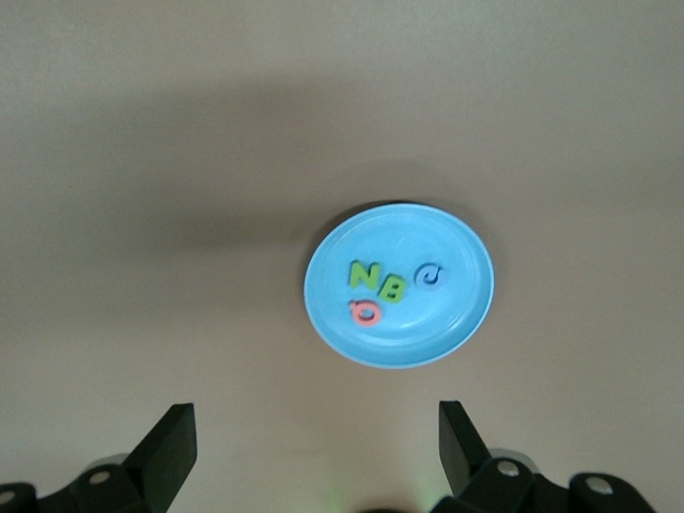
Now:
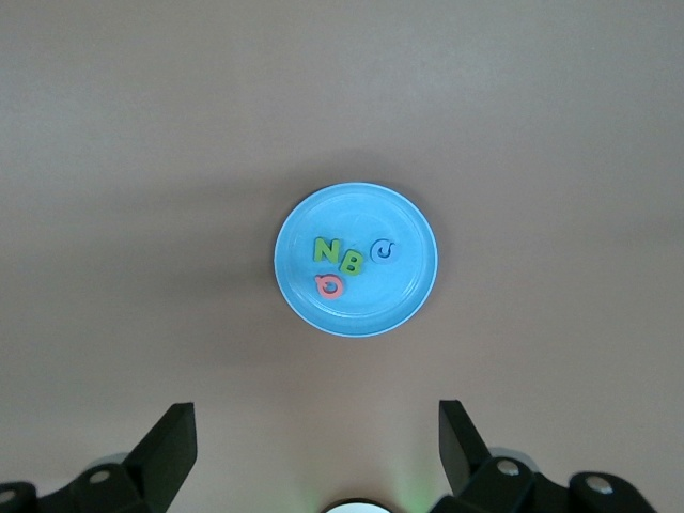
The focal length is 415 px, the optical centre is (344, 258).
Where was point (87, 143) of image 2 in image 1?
[75, 153]
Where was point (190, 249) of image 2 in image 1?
[206, 272]
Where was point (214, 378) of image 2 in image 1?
[236, 402]
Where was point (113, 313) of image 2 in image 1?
[122, 338]
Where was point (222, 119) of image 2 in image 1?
[240, 124]
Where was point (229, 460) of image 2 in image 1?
[253, 477]
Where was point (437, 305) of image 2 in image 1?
[486, 331]
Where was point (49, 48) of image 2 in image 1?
[16, 33]
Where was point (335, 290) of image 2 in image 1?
[371, 317]
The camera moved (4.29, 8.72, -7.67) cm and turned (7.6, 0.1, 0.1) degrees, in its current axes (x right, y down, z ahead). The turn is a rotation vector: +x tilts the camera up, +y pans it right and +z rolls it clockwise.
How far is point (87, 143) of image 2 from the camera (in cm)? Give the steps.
In image 1: (75, 153)
Lens distortion: small
Without the rotation = (75, 153) rotated by (-7.6, -0.1, -0.1) degrees = (80, 210)
Parallax in y = 210 - 143 = 67 px
Pixels from centre = 210 - 258 = -48 px
Depth = (focal length * move down - pixels from centre * move ahead) / parallax = (415 * 8.72 - (-48) * (-7.67)) / 67 = (3618.8 - 368.16) / 67 = 3250.64 / 67 = 48.5 cm
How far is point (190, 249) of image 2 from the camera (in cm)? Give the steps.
In image 1: (206, 272)
Lens distortion: small
Without the rotation = (206, 272) rotated by (-7.6, -0.1, -0.1) degrees = (203, 328)
Parallax in y = 328 - 249 = 79 px
Pixels from centre = 328 - 258 = 70 px
Depth = (focal length * move down - pixels from centre * move ahead) / parallax = (415 * 8.72 - 70 * (-7.67)) / 79 = (3618.8 - (-536.9)) / 79 = 4155.7 / 79 = 52.6 cm
